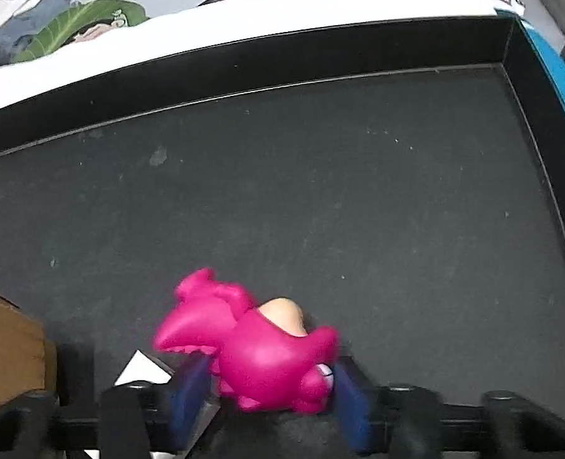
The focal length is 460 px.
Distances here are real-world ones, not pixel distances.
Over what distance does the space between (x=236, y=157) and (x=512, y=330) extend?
0.149 m

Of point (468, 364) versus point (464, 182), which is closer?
point (468, 364)

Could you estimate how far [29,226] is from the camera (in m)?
0.234

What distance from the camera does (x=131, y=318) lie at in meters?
0.199

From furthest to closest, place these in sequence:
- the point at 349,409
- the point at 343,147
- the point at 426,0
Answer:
the point at 426,0 > the point at 343,147 > the point at 349,409

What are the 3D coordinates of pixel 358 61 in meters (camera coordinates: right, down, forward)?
(0.039, -0.087, 0.227)

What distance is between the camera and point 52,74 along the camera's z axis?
0.936ft

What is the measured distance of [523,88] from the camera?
20.3cm

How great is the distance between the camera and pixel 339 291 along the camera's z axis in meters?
0.189

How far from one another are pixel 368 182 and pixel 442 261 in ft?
0.160

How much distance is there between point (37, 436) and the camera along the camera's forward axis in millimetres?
69

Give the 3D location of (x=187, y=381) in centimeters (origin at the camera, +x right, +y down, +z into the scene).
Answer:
(-2.3, 3.7, 10.9)

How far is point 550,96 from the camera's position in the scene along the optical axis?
0.589 feet

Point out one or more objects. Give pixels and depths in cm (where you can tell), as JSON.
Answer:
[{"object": "black tray", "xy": [321, 190], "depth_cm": 21.0}, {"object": "white card", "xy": [145, 372]}]

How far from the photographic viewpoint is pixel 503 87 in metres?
0.217

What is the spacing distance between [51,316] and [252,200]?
114mm

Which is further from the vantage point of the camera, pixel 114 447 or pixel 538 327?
pixel 538 327

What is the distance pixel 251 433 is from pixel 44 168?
0.192 meters
